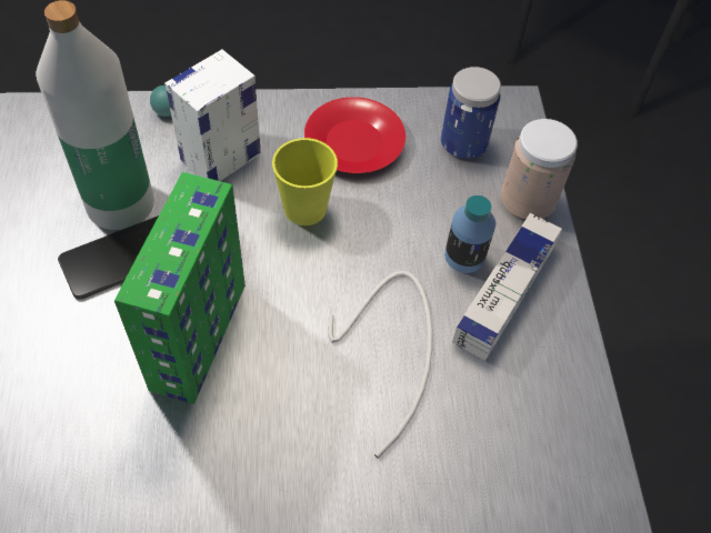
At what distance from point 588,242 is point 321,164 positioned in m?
1.225

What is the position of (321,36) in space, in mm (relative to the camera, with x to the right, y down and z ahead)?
(-101, -688, 2486)

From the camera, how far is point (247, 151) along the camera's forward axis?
3.656ft

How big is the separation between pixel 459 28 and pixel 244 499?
6.444 feet

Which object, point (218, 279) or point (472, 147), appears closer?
point (218, 279)

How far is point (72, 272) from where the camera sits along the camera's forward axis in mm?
1015

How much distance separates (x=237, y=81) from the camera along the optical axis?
1014 millimetres

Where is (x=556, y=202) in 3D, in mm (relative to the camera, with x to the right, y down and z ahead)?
(261, -83, 1082)

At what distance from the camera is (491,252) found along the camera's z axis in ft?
3.507

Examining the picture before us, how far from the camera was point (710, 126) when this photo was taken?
235.1 cm

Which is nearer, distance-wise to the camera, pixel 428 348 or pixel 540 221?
pixel 428 348

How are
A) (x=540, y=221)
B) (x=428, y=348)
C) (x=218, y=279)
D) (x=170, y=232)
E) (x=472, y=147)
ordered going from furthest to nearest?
(x=472, y=147), (x=540, y=221), (x=428, y=348), (x=218, y=279), (x=170, y=232)

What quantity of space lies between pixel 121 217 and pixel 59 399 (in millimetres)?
241

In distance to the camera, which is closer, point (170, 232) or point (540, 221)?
point (170, 232)

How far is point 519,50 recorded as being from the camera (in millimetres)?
2414

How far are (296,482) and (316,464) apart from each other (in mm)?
29

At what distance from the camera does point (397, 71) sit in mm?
2417

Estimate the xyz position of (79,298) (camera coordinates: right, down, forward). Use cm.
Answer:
(-33.1, 3.8, 100.0)

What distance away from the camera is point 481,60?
2.458 m

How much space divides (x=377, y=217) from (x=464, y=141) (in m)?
0.160

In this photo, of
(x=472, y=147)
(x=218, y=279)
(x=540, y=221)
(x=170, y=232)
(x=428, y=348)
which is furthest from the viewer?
(x=472, y=147)

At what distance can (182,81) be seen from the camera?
3.314ft

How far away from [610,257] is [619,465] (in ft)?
4.076
